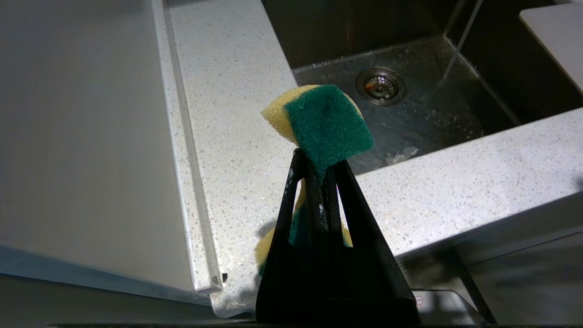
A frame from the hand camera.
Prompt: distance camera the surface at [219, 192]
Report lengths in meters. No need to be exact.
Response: 0.32 m

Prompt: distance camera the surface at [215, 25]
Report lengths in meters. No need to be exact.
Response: 0.42 m

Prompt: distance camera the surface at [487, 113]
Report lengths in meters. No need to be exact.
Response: 0.65 m

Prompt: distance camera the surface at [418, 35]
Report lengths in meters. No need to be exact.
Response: 0.73 m

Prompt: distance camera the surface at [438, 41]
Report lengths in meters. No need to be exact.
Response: 0.74 m

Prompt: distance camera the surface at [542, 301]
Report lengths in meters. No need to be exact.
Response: 0.73 m

